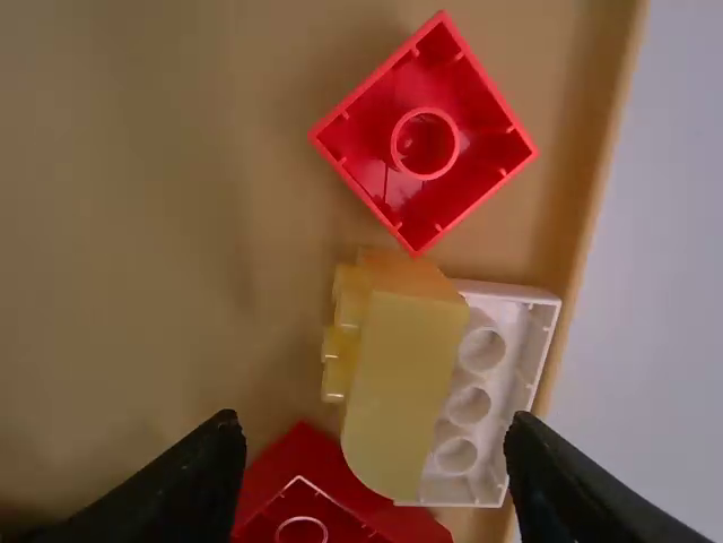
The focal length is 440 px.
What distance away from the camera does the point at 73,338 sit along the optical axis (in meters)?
0.110

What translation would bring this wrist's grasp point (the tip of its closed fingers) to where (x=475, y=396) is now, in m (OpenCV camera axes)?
(0.027, -0.003, 0.020)

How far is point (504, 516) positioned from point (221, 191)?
0.128 metres

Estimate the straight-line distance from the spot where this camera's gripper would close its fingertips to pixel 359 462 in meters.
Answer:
0.006

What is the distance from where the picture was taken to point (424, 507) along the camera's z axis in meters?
0.130

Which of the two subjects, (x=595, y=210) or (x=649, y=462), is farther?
(x=649, y=462)

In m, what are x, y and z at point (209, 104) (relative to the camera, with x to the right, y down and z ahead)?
(-0.035, -0.037, 0.095)

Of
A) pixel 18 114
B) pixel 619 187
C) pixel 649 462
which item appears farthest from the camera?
pixel 649 462

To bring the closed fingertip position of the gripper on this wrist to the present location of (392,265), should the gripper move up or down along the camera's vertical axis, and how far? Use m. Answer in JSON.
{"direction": "up", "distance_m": 0.037}

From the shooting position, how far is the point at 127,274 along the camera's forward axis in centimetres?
10.5

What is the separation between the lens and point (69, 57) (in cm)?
8.9

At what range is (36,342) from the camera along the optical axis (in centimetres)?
10.9

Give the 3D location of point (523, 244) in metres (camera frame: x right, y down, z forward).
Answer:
(0.039, -0.008, 0.112)

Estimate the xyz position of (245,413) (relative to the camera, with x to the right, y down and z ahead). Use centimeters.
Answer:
(-3.5, 3.8, 12.1)

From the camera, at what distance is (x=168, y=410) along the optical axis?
0.119 m

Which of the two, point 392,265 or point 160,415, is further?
point 160,415

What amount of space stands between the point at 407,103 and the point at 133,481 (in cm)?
8.6

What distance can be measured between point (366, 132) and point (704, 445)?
0.150 meters

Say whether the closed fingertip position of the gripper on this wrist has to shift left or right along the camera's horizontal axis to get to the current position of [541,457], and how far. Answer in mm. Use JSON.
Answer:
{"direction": "right", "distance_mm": 29}

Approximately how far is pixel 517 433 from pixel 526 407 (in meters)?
0.028

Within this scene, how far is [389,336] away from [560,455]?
3.5 centimetres

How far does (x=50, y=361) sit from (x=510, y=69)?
0.132 metres

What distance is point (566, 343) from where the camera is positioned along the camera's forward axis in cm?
12.7

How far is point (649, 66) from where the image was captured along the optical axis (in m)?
0.104

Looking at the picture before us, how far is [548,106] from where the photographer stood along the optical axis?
0.332 feet

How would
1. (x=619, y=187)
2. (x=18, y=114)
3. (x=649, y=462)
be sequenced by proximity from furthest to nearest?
(x=649, y=462) > (x=619, y=187) > (x=18, y=114)
